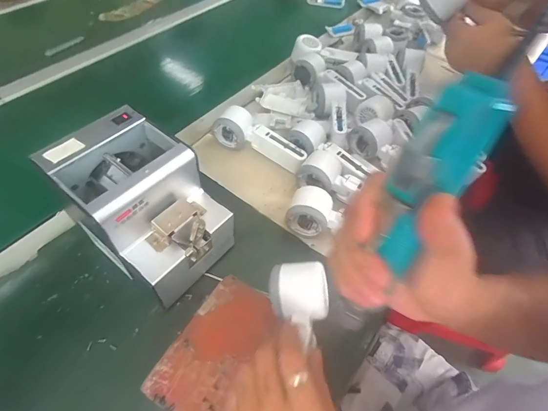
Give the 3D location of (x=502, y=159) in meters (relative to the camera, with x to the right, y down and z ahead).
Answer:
(0.440, -0.088, 0.626)

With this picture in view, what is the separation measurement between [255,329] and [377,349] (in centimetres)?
28.3

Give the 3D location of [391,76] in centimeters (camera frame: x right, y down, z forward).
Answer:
(24.1, -26.5, 66.7)

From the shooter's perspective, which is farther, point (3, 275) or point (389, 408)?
point (389, 408)

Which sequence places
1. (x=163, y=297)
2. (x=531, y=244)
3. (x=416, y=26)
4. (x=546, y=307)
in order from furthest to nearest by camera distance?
(x=416, y=26)
(x=531, y=244)
(x=163, y=297)
(x=546, y=307)

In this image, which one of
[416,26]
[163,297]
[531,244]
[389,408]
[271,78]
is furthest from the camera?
[416,26]

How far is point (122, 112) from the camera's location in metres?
0.392

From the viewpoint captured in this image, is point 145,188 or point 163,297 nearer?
point 145,188

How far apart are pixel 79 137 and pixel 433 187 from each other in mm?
360

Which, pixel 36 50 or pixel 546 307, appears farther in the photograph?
pixel 36 50

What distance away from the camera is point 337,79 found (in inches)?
25.31

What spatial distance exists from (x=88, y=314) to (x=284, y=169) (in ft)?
1.131

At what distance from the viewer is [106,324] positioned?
0.384 metres

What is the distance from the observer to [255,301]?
1.246ft

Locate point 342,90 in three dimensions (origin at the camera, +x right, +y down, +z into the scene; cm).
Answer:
(13.0, -22.1, 62.1)

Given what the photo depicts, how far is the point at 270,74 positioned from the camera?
71.9 centimetres

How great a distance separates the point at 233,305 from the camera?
1.216 ft

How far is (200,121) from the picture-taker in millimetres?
601

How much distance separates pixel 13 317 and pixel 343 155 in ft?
1.577

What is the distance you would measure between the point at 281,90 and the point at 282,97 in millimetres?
28

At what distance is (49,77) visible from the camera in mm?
696

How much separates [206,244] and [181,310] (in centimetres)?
9.1

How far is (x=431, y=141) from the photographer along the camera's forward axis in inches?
6.34
